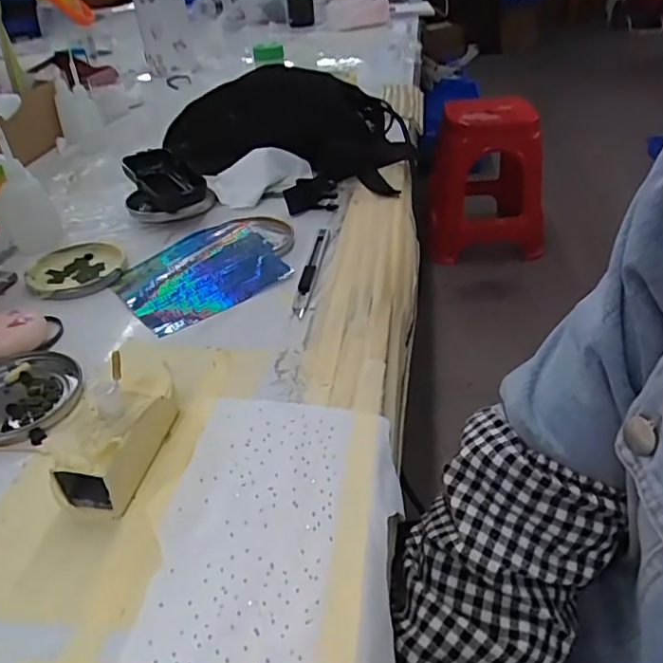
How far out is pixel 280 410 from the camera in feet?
1.127

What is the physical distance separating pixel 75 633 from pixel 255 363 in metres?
0.183

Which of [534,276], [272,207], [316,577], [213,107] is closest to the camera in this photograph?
[316,577]

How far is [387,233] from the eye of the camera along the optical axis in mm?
518

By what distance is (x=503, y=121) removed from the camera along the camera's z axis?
6.323 ft

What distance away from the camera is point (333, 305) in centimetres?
42.7

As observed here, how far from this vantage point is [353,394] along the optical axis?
0.352m

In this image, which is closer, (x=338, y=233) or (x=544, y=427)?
(x=544, y=427)

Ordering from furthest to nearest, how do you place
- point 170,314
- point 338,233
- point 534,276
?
point 534,276
point 338,233
point 170,314

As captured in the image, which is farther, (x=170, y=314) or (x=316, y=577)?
(x=170, y=314)

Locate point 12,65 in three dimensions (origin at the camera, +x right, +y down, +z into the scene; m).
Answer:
(-0.387, -0.322, 0.699)

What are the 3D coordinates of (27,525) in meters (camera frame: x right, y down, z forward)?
(-0.153, 0.098, 0.290)

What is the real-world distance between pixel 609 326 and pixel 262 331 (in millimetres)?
231

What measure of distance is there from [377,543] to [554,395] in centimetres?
11.6

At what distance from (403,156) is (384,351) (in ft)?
1.014

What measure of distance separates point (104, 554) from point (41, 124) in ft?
2.265

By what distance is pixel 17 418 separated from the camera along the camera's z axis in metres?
0.350

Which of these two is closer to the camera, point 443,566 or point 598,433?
point 598,433

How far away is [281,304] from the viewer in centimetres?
43.8

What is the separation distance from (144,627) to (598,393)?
0.741 feet

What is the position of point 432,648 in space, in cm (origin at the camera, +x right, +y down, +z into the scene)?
(5.0, 15.7, 28.6)

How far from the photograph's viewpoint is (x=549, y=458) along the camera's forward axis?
0.297 metres

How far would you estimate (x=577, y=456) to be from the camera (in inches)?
11.25
